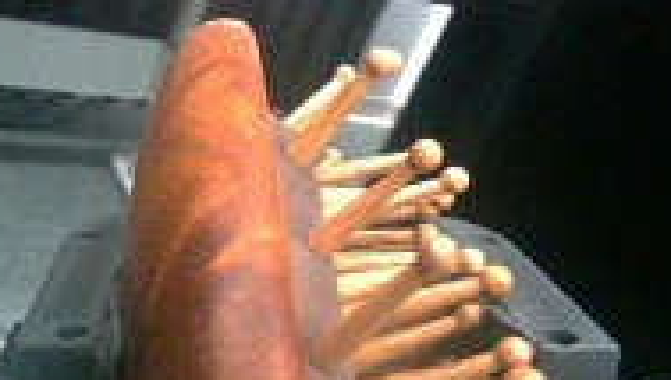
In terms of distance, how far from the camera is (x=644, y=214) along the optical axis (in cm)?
132.4

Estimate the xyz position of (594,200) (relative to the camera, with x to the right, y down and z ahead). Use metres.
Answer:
(0.428, 0.022, 1.390)

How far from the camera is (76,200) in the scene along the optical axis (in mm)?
1740

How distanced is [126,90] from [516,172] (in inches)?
34.21

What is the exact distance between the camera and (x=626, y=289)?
52.70 inches

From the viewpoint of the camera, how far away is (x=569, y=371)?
83 mm

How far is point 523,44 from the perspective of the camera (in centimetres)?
143.7

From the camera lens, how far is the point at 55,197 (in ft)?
5.624

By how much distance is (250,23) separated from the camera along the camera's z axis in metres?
2.288

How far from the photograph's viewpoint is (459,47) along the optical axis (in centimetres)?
147.6

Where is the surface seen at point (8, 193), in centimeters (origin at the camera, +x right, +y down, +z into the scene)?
(-74.2, 0.5, 166.0)

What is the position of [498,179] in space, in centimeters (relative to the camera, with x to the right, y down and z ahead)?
(30.0, -1.6, 153.5)

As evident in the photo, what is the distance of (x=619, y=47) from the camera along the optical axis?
1362 millimetres

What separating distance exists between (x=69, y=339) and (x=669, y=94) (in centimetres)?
134.2
